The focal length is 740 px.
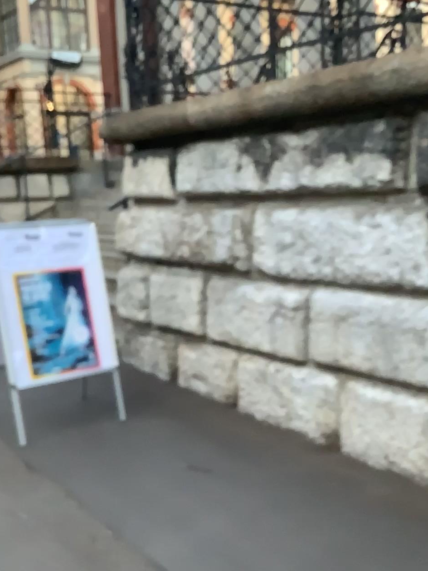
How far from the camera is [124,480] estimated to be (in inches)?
136

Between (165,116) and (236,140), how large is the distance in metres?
0.60

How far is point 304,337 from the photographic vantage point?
3877 millimetres

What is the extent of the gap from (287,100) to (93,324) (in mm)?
1651

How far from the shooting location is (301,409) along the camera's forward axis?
12.8 feet

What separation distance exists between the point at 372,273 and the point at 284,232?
2.26 feet

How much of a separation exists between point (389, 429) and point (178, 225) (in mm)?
2116

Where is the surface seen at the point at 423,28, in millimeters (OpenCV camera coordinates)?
(915, -1119, 3267)

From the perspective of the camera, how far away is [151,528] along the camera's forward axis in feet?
9.72

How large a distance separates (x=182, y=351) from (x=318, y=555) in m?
2.32

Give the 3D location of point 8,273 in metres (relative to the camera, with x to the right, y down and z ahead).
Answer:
(-1.12, -0.07, 4.06)

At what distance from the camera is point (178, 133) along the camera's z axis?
15.6ft

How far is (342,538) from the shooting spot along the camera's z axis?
111 inches

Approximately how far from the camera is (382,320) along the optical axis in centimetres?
344

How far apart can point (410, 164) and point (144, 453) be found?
194cm

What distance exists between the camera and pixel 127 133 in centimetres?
506

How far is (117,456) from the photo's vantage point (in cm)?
374

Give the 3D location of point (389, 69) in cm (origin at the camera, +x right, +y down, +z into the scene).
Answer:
(75, -93, 321)
